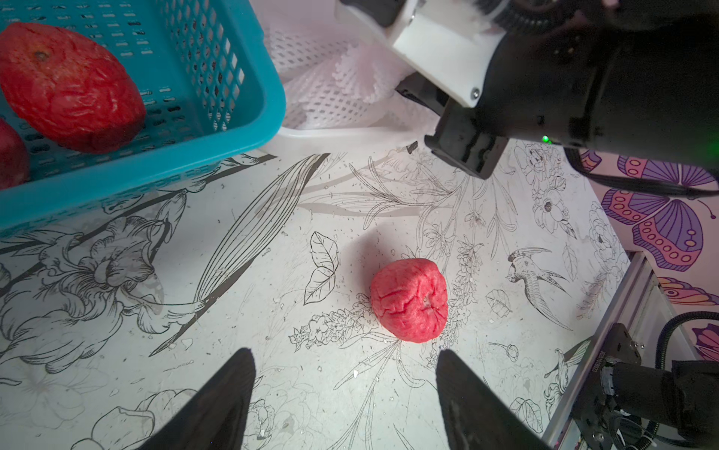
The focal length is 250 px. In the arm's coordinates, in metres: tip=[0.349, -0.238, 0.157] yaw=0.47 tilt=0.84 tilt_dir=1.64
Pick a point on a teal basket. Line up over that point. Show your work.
Teal basket: at (188, 47)
Where the gripper would land: (282, 328)
Gap right in the image: about -0.098 m
Gap up in the image: about 0.208 m
Image right, in the arm's axes = (cos(yaw), sin(yaw)) = (cos(0.47), sin(0.47)) = (0.892, 0.453)
Image up, in the arm's axes = (-sin(yaw), cos(yaw)) = (-0.453, 0.892)
Move = gap right * image right + gap up * image up = -0.098 * (0.892, 0.453) + 0.208 * (-0.453, 0.892) = (-0.182, 0.141) m
Target = tip + move = (0.349, -0.238) + (-0.182, 0.141) = (0.167, -0.097) m
Distance to move = sqrt((-0.182)^2 + 0.141^2) = 0.230 m
Lined up already (within 0.02 m)? 0.230 >= 0.02, so no
